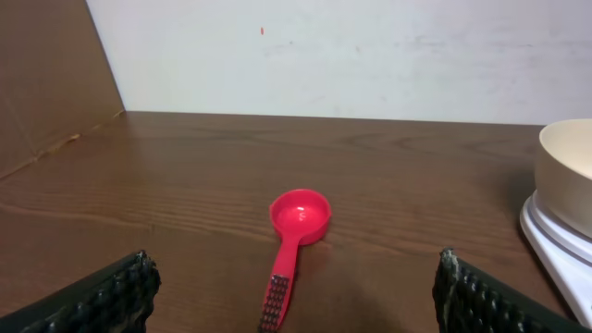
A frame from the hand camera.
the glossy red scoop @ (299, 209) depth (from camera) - 13.6 inches
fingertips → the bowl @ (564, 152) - 14.8 inches
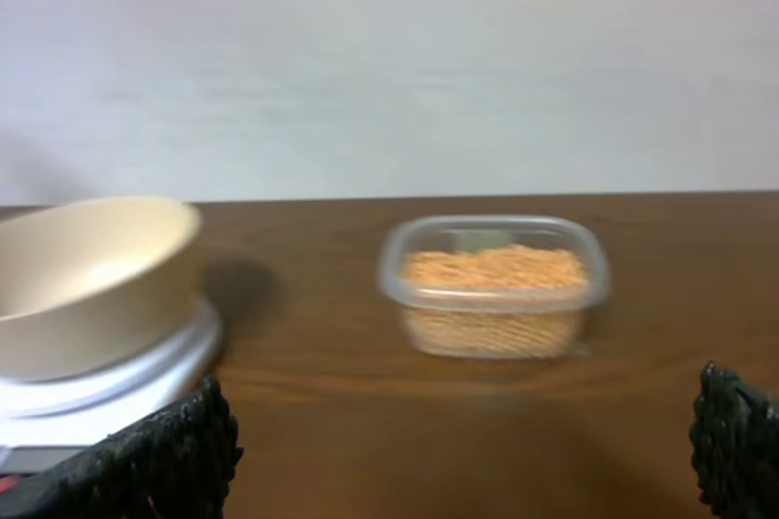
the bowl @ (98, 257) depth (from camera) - 14.8 inches
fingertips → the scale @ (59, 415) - 12.6 inches
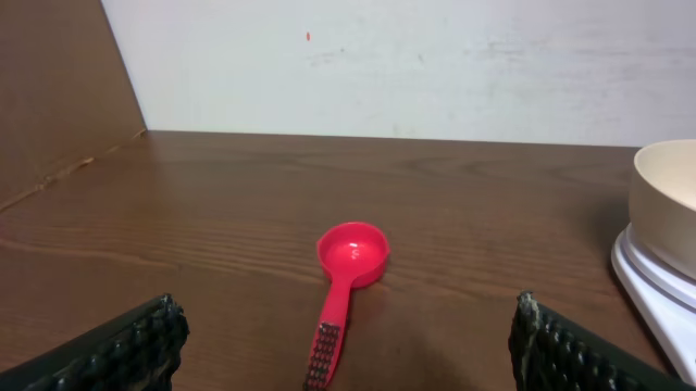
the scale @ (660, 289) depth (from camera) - 10.7 inches
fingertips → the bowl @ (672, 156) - 15.0 inches
